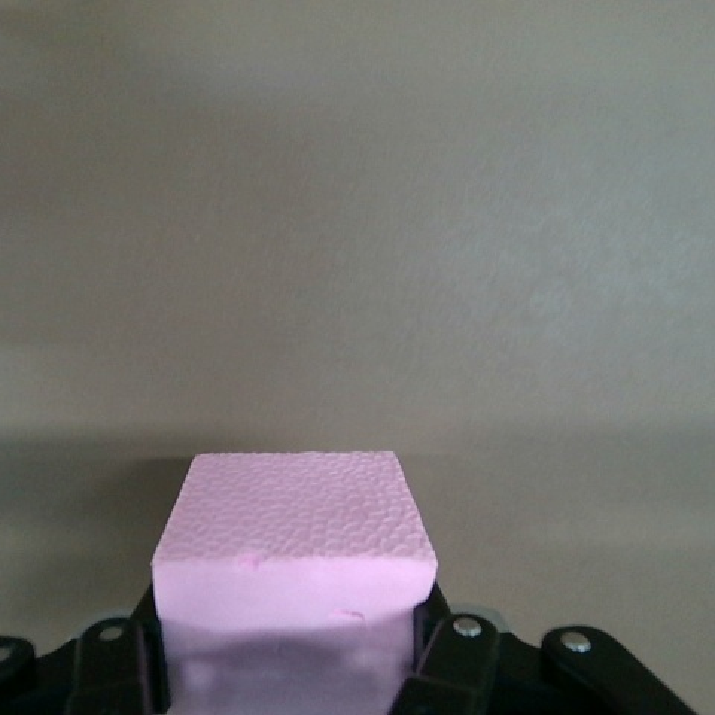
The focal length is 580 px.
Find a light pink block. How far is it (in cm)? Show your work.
Location: (292, 550)
Opposite edges: (154, 583), (431, 583)
Span in pixels = 431 - 154 = 277 px
Real span ~ 5.8 cm
Depth = focal length * real span / span in pixels = 580 * 5.8 / 277 = 12.1 cm
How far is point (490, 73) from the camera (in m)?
0.226
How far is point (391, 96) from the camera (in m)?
0.225
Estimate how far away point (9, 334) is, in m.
0.221
